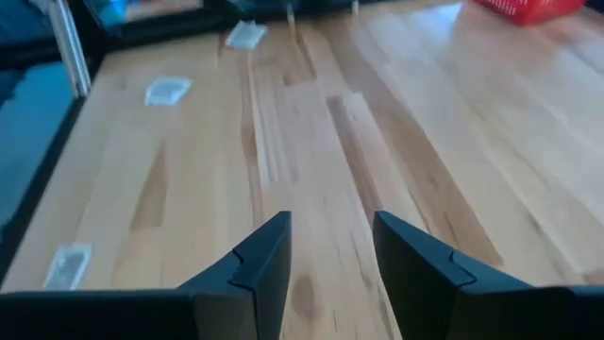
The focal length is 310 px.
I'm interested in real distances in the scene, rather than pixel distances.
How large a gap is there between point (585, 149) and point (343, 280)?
260mm

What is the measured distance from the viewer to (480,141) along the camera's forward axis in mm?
303

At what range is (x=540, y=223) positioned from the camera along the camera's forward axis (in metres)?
0.244

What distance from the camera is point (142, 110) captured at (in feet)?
1.271

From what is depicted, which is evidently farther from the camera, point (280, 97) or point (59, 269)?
point (280, 97)

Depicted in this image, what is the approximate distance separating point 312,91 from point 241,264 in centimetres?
33.3

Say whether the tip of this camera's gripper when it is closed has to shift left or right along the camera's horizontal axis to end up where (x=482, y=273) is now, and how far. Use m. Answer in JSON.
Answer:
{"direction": "right", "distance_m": 0.025}

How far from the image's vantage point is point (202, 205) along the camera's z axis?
0.287 metres

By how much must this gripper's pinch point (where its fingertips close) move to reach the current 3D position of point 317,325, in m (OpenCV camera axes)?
(-0.004, 0.090, 0.104)

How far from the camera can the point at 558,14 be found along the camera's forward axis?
0.423 metres

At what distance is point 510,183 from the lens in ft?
0.884

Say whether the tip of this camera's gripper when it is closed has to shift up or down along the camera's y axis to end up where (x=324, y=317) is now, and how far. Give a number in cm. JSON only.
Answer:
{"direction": "down", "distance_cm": 8.5}

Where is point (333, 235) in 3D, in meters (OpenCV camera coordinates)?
(0.021, 0.054, 0.255)

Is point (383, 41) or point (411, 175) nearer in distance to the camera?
point (411, 175)

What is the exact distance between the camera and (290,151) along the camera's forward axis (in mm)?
319

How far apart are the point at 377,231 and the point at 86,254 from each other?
10.95 inches

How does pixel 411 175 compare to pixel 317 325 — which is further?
pixel 411 175

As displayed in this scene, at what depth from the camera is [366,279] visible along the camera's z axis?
23.0 cm

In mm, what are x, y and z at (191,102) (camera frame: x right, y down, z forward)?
(-149, -87, 388)

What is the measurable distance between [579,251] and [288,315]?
0.728 feet

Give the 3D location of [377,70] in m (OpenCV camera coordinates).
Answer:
(0.089, -0.129, 0.393)

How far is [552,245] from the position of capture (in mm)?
232

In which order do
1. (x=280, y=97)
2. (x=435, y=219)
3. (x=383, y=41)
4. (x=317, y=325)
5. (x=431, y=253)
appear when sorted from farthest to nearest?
(x=383, y=41) > (x=280, y=97) > (x=435, y=219) > (x=317, y=325) > (x=431, y=253)

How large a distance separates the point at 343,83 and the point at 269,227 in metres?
0.322

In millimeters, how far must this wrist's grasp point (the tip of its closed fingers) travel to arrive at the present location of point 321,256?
145

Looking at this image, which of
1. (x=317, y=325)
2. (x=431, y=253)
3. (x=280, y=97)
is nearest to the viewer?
(x=431, y=253)

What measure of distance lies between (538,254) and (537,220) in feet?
0.100
